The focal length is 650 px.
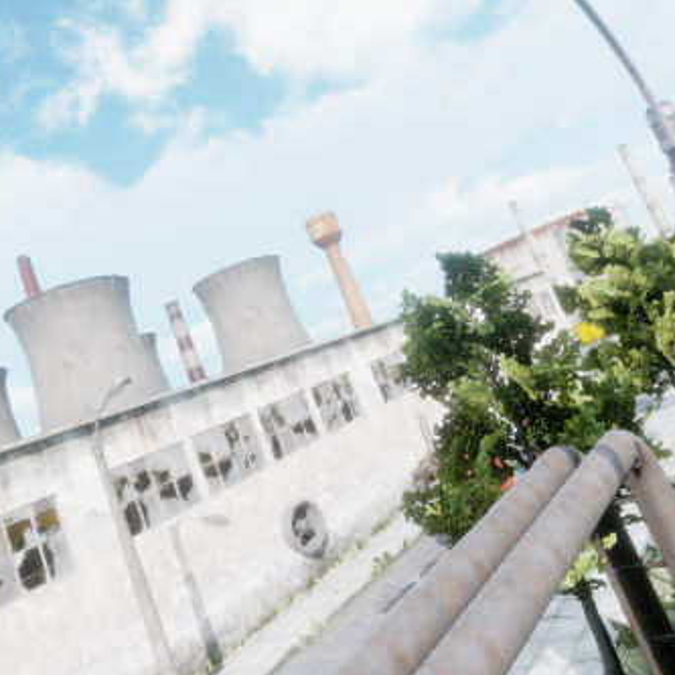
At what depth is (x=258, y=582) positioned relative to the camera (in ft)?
94.1

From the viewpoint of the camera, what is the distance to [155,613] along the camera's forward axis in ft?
65.5

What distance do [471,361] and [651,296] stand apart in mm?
14360

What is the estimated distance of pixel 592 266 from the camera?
25677 millimetres

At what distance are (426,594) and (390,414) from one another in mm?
31783

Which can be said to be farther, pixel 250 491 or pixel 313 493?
pixel 313 493

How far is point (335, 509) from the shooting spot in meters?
33.4

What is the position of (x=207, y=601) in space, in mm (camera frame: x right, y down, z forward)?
(-4964, 9836, 26681)

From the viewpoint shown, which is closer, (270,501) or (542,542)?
(542,542)

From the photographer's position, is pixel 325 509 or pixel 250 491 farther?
pixel 325 509

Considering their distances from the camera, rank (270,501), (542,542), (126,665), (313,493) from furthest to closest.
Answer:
(313,493), (270,501), (126,665), (542,542)

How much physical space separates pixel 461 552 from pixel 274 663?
1745 centimetres

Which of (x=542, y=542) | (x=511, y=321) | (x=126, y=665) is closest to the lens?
(x=542, y=542)

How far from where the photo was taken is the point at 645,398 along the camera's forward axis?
3870 cm

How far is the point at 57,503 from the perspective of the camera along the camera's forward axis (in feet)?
77.6

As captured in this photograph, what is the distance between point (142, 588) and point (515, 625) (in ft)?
52.2

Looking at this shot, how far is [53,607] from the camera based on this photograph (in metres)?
22.5

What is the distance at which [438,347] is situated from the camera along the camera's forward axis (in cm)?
1328

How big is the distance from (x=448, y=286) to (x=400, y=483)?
85.8 feet

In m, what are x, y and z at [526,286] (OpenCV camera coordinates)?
(18.07, -5.16, 62.03)

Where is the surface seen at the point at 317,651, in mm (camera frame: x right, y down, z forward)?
(-660, 10086, 23138)

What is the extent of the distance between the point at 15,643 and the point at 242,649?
829 cm

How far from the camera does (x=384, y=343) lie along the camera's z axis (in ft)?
135
